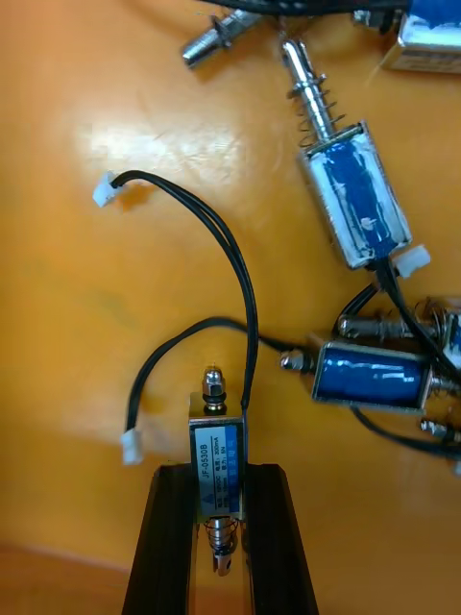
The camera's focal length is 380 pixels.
> Camera-wise, the blue label located at (221, 447) or the spot at pixel (40, 492), which is closer? Reply in plain English.
The blue label located at (221, 447) is closer to the camera.
> Estimate the distance between the camera and the spot at pixel (322, 602). Reply in plain English.
Somewhere near 0.128 meters.
> Tell me the distance from the camera to the spot at pixel (347, 251). Reply in plain English.
That's 0.087 meters.
> Depth check: which is nearer the camera, the spot at pixel (408, 501) or the spot at pixel (303, 62)? Reply in plain English.
The spot at pixel (303, 62), I think.
